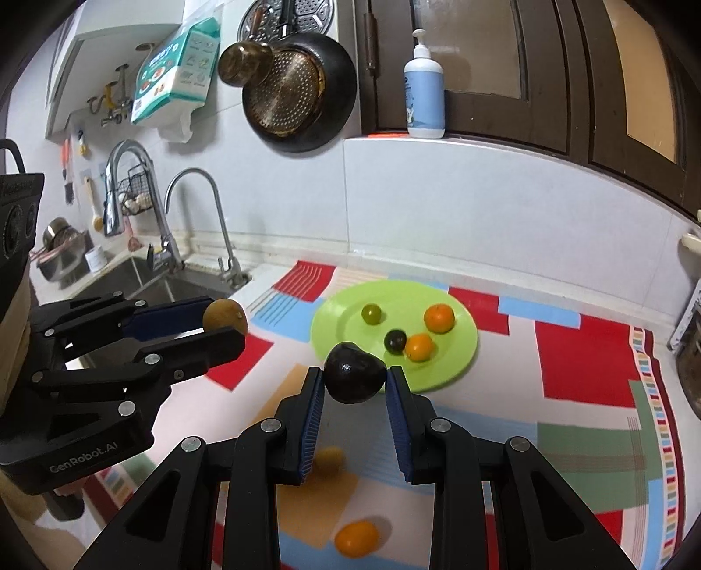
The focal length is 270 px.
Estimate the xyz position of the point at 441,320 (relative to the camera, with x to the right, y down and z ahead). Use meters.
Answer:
(0.112, 0.024, 0.333)

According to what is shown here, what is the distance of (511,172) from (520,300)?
20.0cm

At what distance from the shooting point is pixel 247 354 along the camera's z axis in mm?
338

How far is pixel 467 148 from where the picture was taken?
0.310 m

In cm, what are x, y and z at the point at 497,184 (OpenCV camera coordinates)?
(20.3, -16.7, 32.0)

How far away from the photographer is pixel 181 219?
653mm

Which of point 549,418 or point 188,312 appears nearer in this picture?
point 188,312

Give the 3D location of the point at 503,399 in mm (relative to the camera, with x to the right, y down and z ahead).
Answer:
(167, 110, 256)

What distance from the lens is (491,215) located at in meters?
0.349

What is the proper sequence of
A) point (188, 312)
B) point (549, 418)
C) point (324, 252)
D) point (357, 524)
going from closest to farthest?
point (188, 312), point (357, 524), point (549, 418), point (324, 252)

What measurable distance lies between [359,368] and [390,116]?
440 mm

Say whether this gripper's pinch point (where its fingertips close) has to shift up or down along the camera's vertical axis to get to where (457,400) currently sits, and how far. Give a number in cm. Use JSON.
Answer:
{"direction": "down", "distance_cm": 7.1}

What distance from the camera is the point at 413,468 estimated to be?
6.3 cm

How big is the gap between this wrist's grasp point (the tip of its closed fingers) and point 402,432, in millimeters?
52

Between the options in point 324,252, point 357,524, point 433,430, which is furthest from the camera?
point 324,252

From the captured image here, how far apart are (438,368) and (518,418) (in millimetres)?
111

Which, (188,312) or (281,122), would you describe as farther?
(281,122)

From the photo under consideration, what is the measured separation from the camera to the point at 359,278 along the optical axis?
46.3 cm

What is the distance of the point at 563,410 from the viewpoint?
0.740 feet

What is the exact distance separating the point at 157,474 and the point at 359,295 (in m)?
0.375

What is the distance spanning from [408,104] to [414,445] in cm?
41.8

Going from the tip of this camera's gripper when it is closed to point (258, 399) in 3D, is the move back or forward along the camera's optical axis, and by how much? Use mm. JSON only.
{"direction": "forward", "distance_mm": 148}

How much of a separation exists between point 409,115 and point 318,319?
1.077ft

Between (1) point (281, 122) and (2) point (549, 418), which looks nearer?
(2) point (549, 418)

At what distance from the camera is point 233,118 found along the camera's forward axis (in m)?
0.412

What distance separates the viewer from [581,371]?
26.3 cm

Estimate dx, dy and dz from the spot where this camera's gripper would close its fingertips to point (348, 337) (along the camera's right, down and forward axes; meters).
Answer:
(-0.008, 0.010, 0.223)
